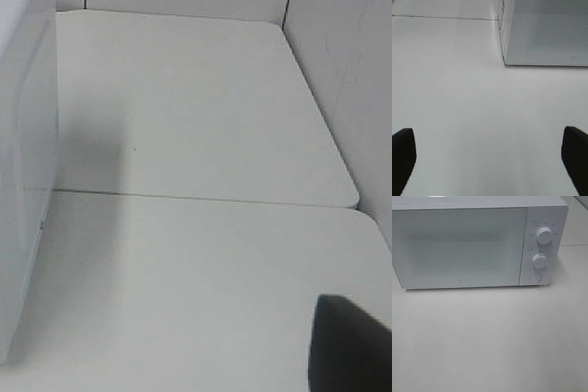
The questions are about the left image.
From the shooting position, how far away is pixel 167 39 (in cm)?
100.4

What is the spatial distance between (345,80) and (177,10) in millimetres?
398

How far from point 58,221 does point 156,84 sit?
1.105 ft

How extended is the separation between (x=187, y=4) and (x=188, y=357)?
725 mm

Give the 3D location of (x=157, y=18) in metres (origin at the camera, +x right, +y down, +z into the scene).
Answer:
(-0.070, -0.326, 1.074)

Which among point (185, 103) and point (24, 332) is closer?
point (24, 332)

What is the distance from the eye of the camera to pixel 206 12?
105.5cm

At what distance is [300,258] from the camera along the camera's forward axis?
0.607m

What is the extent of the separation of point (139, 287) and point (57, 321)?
8.4 cm

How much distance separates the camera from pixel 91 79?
2.820 ft

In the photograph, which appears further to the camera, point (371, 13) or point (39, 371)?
point (371, 13)

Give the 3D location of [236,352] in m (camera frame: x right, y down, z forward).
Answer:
(0.033, 0.130, 0.504)

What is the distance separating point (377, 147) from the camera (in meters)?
0.677

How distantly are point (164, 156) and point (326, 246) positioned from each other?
0.220m

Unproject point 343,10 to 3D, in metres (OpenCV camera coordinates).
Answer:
(0.192, -0.244, 0.792)

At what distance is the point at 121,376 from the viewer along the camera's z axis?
0.469 meters

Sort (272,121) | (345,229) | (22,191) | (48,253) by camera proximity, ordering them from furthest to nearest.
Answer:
(272,121), (345,229), (48,253), (22,191)

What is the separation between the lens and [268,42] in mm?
1036

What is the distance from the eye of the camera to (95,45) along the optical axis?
953 millimetres

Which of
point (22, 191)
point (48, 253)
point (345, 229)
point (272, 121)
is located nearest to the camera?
point (22, 191)

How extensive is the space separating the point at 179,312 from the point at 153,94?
1.328 ft

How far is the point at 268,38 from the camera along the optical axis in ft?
3.430

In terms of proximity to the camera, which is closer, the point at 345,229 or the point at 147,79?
the point at 345,229
